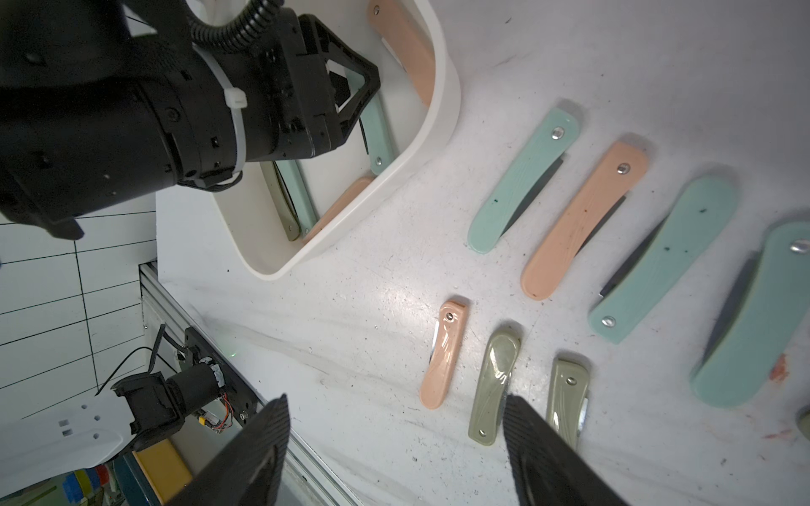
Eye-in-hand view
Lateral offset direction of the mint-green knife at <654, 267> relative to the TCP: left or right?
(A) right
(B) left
A
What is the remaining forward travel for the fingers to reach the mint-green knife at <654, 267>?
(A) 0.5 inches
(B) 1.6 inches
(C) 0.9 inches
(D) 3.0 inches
D
